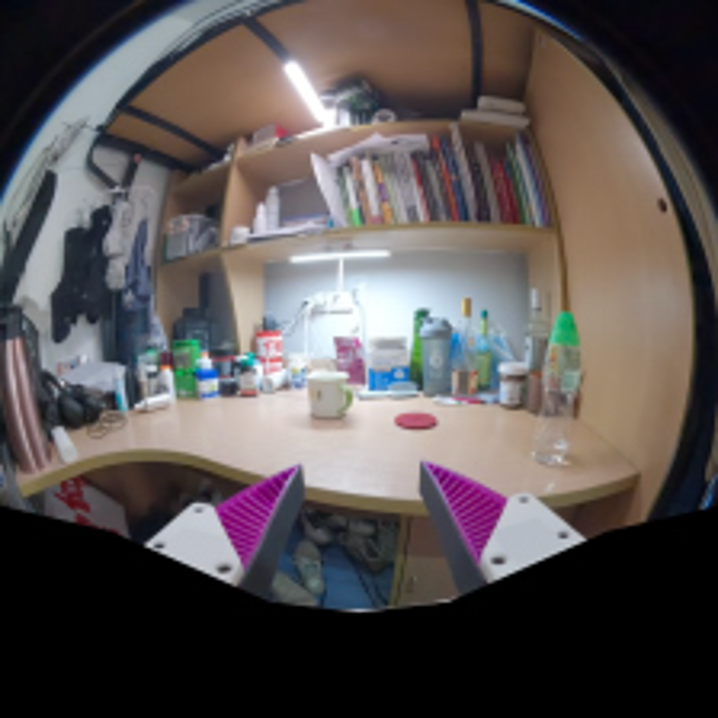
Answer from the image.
<question>From this vantage point, how far off is the point at <427, 492>, in mm? No need to be exact.</question>
<answer>133 millimeters.</answer>
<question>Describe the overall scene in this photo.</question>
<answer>A fisheye view shows a cluttered desk nook with shelves above it, lit by strip lights. Bottles, jars and other containers line the back of the desk, and clothes or bags hang on the left. Two gripper fingers with purple ribbed inner surfaces reach in from the bottom, and shoes are visible under the desk.</answer>
<question>Need to know the nearer one: the point at <216, 145> or the books located at <434, 177>.</question>
<answer>The books located at <434, 177>.</answer>
<question>Which is farther from the spot the photo was taken from, the point at <219, 328> or the white mug located at <328, 395>?</question>
<answer>The point at <219, 328>.</answer>
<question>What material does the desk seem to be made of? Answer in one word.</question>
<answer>Wood</answer>
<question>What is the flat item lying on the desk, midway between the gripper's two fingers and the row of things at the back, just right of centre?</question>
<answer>A round red coaster</answer>
